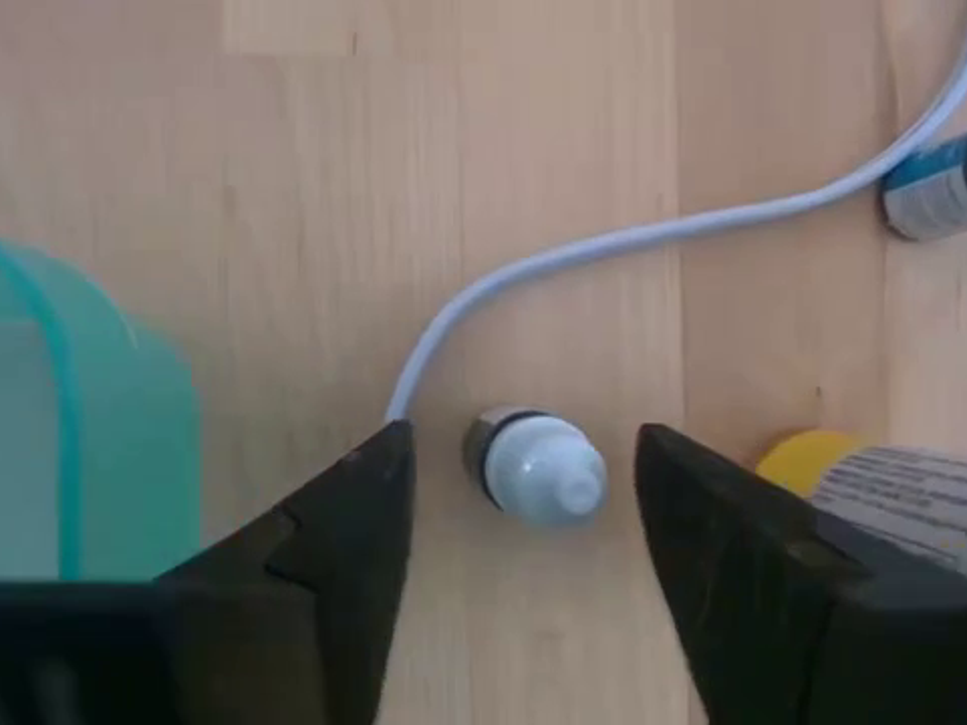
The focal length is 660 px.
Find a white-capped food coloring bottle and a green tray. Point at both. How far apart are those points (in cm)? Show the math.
White-capped food coloring bottle: at (532, 464), depth ≈ 9.7 cm
Green tray: at (11, 421), depth ≈ 12.5 cm
Difference across the image ≈ 9.7 cm
Depth difference = 12.5 − 9.7 = 2.8 cm
Total distance = √(difference across the image² + depth difference²) = √(9.7² + 2.8²) = 10.1 cm
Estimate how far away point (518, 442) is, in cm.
10.2
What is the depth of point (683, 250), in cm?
14.1
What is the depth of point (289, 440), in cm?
13.1
